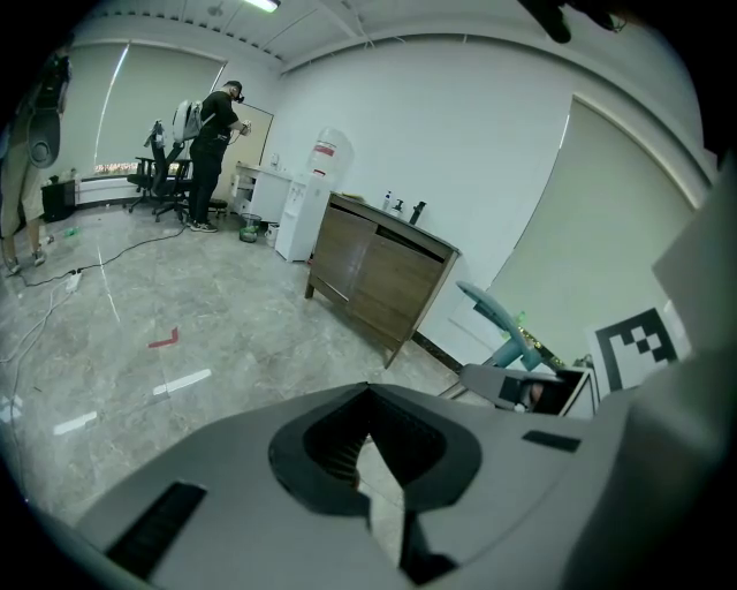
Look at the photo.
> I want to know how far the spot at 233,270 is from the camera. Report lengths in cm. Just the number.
117.8
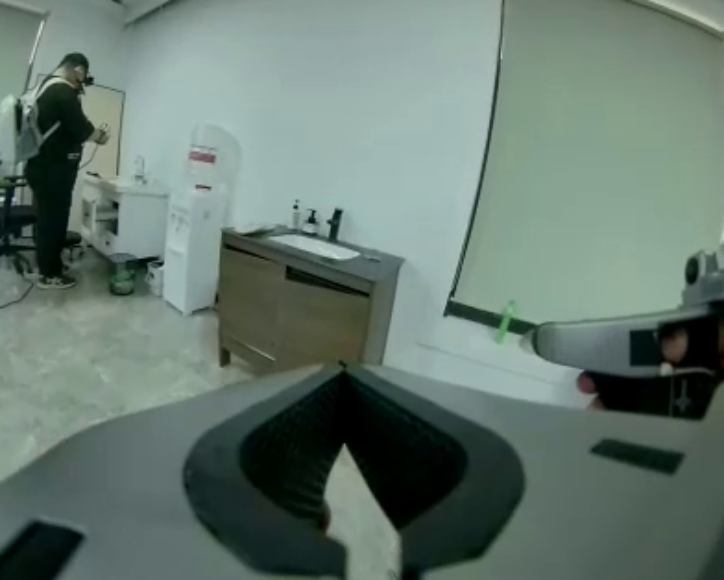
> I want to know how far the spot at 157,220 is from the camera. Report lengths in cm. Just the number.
197.2
